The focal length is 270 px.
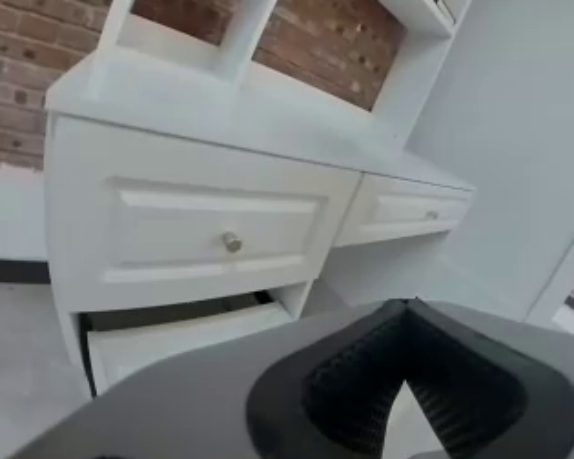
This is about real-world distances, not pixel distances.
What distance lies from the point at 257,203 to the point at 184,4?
69.5 centimetres

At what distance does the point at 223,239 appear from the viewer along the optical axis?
365 mm

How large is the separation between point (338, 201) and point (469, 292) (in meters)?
1.011

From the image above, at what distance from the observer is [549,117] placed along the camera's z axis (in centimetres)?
68.6

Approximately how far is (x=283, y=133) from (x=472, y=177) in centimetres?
98.3

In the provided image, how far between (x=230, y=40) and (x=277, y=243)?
554 mm

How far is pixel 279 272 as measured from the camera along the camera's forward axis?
0.456 m

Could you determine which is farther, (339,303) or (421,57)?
(339,303)

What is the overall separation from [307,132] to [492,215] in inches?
36.83

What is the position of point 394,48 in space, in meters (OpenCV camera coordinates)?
(0.439, -0.829, 1.016)

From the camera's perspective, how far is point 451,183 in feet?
2.036

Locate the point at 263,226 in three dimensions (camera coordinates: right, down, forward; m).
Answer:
(-0.031, -0.003, 0.386)

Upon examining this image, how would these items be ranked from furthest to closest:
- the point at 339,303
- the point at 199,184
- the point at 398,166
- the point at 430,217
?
the point at 339,303 > the point at 430,217 > the point at 398,166 > the point at 199,184

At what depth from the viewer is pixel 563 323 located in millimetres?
781

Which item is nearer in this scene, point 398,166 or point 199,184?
point 199,184

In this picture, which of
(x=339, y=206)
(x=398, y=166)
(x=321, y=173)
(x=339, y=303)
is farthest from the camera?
(x=339, y=303)

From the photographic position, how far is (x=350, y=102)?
111.4 cm

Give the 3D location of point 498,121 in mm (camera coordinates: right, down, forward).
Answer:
(866, -441, 857)

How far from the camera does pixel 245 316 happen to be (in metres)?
0.552

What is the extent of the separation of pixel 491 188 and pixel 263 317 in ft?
3.313

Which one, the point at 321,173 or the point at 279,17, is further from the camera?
the point at 279,17

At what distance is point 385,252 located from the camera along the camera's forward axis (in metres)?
1.081

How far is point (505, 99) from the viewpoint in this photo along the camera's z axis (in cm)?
81.3
